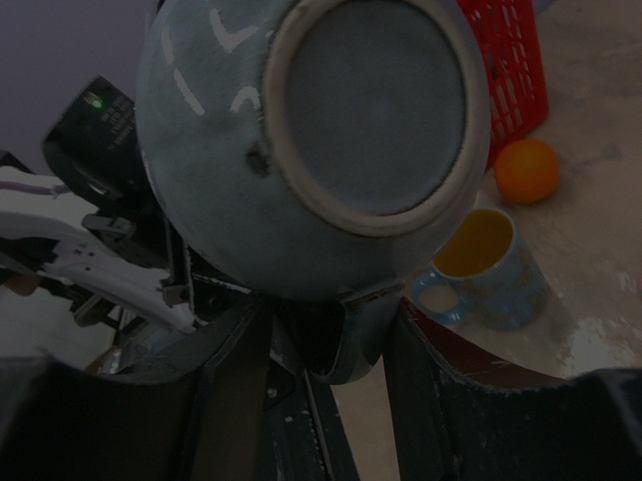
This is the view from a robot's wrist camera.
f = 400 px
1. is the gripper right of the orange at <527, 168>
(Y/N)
N
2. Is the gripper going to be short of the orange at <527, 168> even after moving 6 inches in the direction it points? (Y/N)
Y
